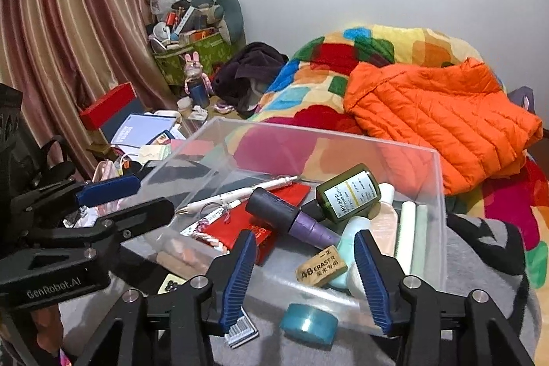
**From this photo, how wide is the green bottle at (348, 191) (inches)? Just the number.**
2.2

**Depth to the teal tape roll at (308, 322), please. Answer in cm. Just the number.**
13.8

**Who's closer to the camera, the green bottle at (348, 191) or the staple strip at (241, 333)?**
staple strip

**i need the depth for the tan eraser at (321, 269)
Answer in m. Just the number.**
0.183

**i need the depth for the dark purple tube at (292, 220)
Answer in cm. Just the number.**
20.2

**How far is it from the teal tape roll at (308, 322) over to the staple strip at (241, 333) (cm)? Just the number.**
6.0

